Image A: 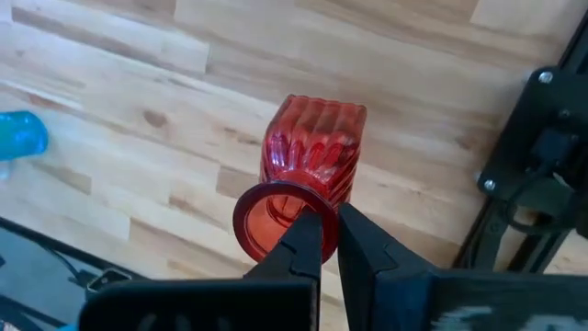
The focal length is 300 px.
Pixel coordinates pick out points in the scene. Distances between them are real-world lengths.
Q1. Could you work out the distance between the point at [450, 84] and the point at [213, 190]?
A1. About 30.3 centimeters.

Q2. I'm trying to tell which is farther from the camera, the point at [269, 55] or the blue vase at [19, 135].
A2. The blue vase at [19, 135], by depth.

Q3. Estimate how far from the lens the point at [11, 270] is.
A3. Close to 51.9 centimeters.

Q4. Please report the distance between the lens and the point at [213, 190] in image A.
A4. That's 39.1 centimeters.

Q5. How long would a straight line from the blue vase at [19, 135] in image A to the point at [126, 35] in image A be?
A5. Around 20.4 centimeters.

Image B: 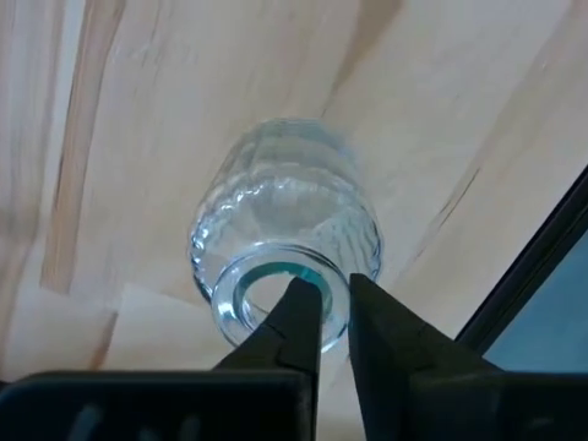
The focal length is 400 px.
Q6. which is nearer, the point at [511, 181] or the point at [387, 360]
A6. the point at [387, 360]

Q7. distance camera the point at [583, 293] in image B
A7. Approximately 68.0 centimeters.

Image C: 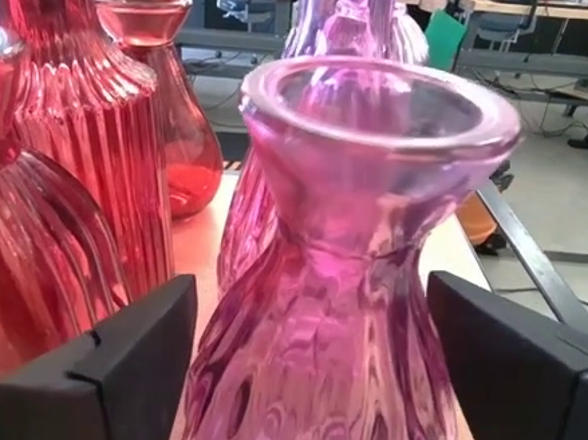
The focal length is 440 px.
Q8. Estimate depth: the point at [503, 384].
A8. About 7.8 centimeters.

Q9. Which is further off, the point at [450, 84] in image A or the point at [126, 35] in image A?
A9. My answer is the point at [126, 35] in image A.

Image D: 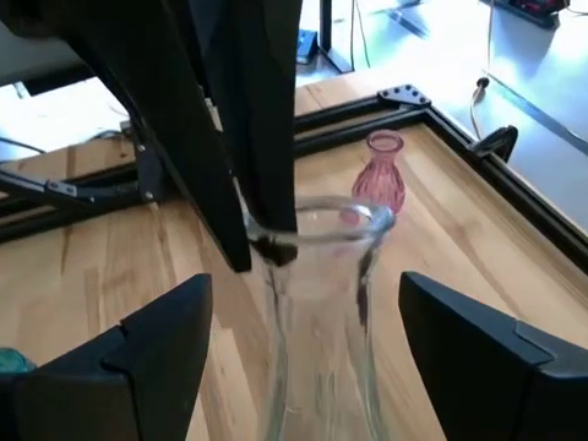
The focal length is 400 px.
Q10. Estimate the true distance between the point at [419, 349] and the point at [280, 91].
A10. About 6.7 centimeters, straight-line.

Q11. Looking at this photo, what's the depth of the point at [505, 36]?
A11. It's about 263.6 centimeters away.

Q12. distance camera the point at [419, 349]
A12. Roughly 9.6 centimeters.

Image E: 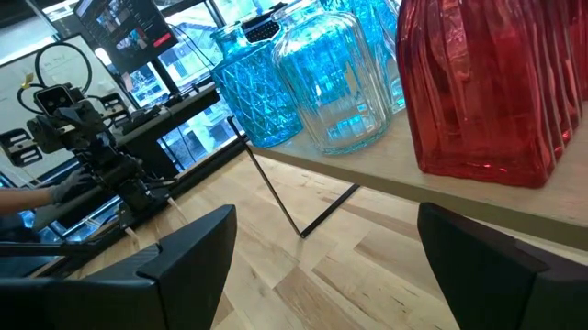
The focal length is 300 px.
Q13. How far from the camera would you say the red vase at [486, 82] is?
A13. Depth: 10.6 centimeters.

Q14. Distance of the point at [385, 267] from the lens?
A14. 29.1 centimeters or so.

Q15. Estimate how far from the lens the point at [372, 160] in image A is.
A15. Maybe 33.6 centimeters.

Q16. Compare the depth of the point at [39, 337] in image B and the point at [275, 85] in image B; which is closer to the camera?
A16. The point at [275, 85] in image B is closer.

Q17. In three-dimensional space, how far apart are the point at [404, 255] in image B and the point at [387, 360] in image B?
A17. About 13.8 centimeters, straight-line.

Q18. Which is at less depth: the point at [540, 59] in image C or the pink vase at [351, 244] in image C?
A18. Going with the pink vase at [351, 244] in image C.

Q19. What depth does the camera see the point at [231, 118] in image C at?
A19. Estimated at 283.8 centimeters.

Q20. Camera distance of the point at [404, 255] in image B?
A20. It's 20.5 centimeters away.

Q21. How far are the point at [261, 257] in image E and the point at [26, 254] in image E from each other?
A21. Just about 52.7 centimeters.

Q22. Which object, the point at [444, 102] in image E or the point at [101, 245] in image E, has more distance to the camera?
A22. My answer is the point at [101, 245] in image E.

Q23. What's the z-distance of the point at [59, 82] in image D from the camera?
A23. Maybe 72.8 centimeters.

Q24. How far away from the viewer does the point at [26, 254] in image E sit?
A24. It's 58.0 centimeters away.

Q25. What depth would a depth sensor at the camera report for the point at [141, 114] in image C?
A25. Estimated at 13.7 centimeters.

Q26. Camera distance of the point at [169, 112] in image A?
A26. Close to 37.5 centimeters.

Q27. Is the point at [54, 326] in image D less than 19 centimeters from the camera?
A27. nope

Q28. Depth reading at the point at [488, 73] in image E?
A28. The point at [488, 73] in image E sits about 10.4 centimeters away.

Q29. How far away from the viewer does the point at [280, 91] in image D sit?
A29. It's roughly 7.8 centimeters from the lens.

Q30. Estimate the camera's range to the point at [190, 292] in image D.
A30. It's roughly 8.9 centimeters from the lens.

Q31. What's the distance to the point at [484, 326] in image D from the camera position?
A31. Somewhere near 7.5 centimeters.

